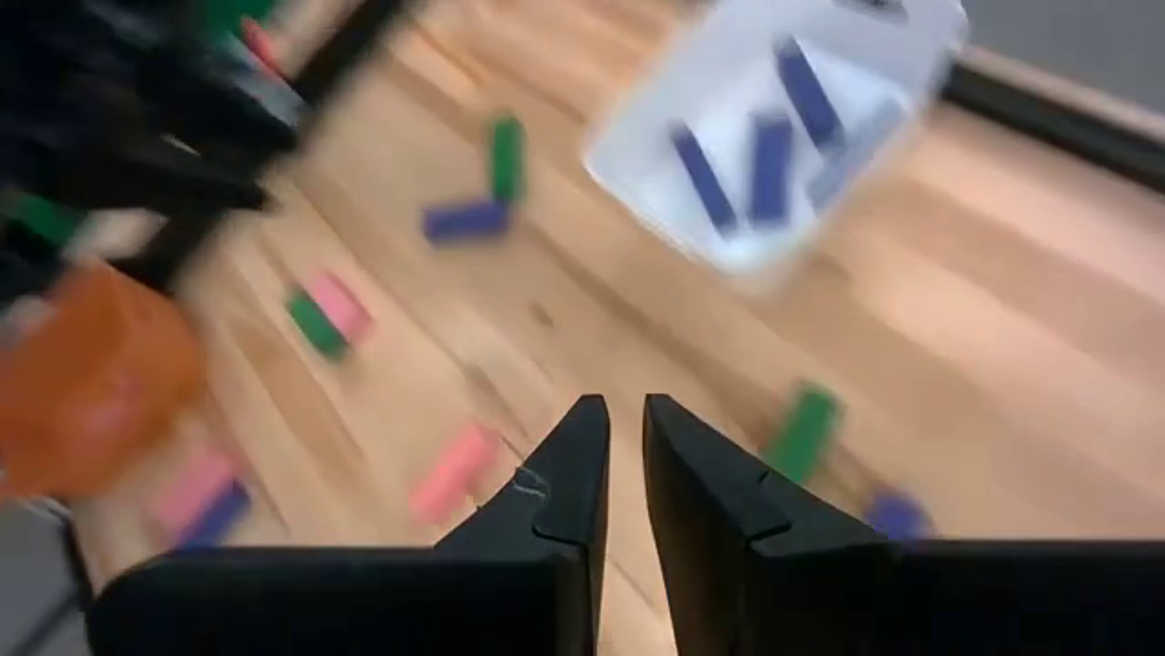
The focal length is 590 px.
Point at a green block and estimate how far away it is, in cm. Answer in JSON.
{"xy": [794, 452], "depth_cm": 33.2}
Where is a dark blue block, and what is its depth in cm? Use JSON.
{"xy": [798, 79], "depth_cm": 39.8}
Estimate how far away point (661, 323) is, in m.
0.402
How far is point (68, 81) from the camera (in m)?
0.231
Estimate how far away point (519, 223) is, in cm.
47.4
